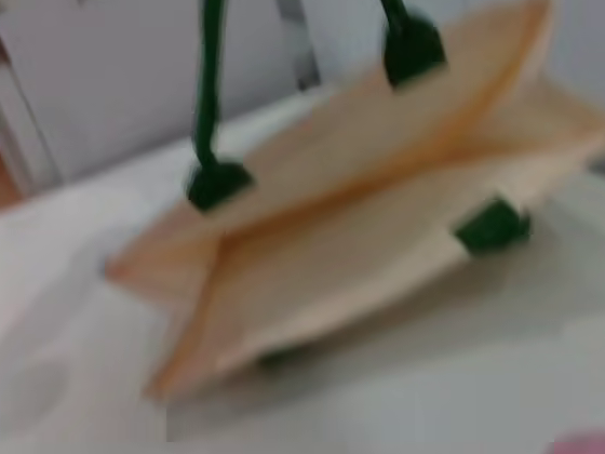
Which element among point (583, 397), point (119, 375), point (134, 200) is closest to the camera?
point (583, 397)

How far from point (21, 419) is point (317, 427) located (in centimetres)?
25.3

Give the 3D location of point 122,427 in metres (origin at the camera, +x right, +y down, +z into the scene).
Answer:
(-0.133, 0.148, 0.494)

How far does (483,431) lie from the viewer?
1.299 ft

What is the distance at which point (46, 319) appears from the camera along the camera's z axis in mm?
671

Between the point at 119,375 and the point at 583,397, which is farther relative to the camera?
the point at 119,375

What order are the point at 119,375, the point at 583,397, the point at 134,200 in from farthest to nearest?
the point at 134,200
the point at 119,375
the point at 583,397

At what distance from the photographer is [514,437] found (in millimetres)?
386

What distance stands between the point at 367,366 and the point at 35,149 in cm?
67.0

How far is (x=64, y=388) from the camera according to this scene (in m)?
0.555

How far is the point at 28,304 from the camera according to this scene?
0.709 m

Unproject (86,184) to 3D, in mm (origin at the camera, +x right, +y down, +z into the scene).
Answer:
(-321, -64, 990)

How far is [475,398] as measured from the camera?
0.420m

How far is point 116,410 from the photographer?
51.4 cm

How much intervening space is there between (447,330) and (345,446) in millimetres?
121

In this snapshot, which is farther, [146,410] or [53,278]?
[53,278]

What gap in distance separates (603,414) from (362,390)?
15.3 cm

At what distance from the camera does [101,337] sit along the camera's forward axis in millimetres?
608

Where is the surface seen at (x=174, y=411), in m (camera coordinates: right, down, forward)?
(-0.095, 0.137, 0.494)

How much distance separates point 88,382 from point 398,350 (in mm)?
263

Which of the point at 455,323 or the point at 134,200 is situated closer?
the point at 455,323

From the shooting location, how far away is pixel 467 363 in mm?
448

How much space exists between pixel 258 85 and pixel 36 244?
45.4 cm
